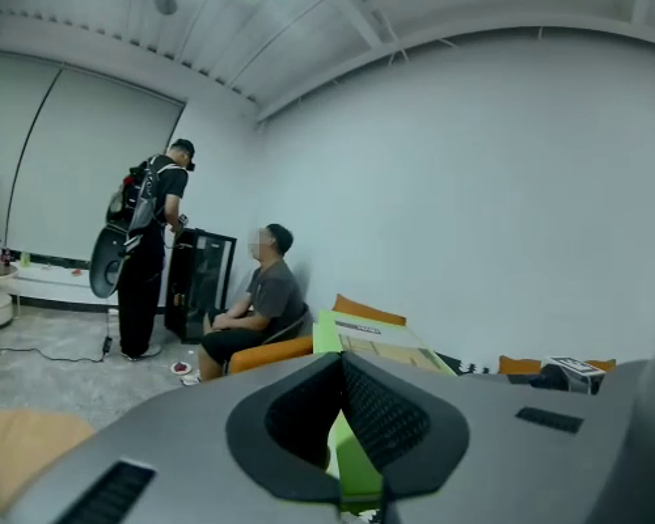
Question: how far away is the green cover @ <375, 337> from point <182, 377>
Reply in plain English.
Answer: Approximately 1.67m.

Question: Please tell me the depth of point <256, 155> as seen from the camera. Reply in plain English.
Answer: The depth is 2.63m.

Question: What's farther from the viewpoint: the green cover @ <375, 337> or point <215, 109>? Reply in plain English.
Answer: Point <215, 109> is farther.

Question: How far is point <211, 157> from me, looking through this camera? Reply in plain English.
Answer: About 2.24m from the camera.

Question: So which is further, point <464, 246> or point <182, 377>? Reply in plain English.
Answer: I think point <182, 377>.

